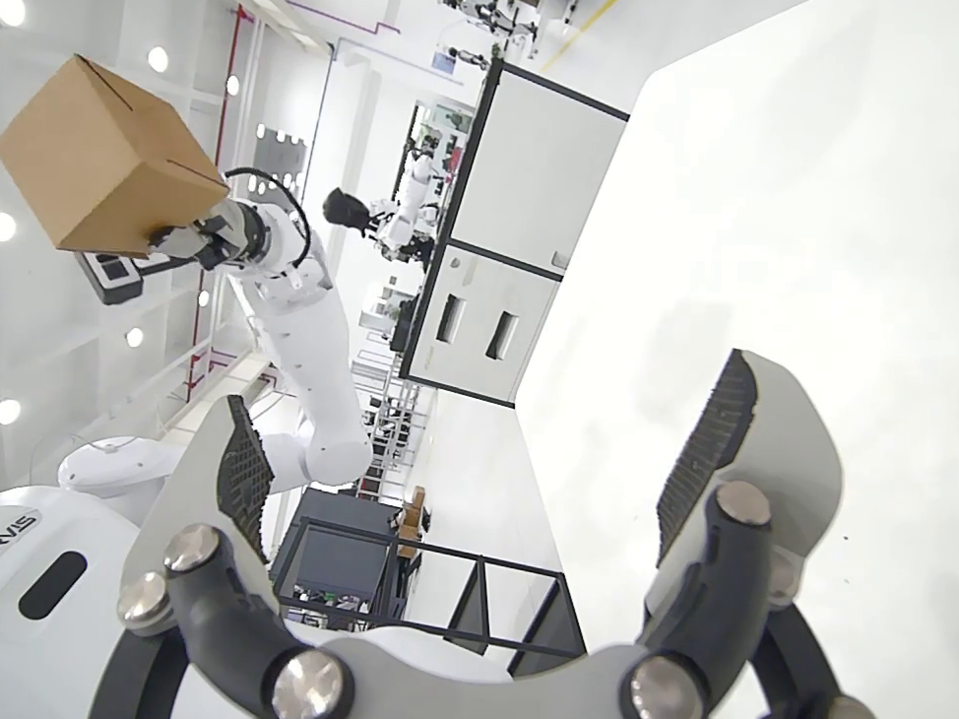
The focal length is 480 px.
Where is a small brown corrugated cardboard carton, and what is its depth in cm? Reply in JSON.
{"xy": [103, 161], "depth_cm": 26.3}
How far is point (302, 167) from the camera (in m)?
6.061
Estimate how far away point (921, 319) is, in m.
0.227
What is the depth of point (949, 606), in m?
0.180
